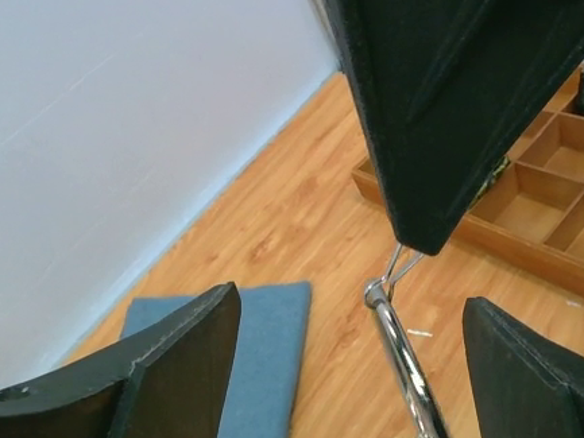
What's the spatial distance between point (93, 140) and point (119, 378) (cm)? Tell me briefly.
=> I get 67.3cm.
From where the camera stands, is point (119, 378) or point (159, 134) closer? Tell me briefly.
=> Point (119, 378), it seems.
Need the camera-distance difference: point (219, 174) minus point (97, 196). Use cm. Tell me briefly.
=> 11.5cm, approximately.
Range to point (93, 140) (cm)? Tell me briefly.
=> It's 70.6cm away.
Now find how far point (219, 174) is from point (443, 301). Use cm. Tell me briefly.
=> They're about 44.5cm apart.
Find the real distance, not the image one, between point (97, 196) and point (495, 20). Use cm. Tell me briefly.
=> Roughly 68.3cm in a straight line.
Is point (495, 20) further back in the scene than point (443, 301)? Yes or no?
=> No.
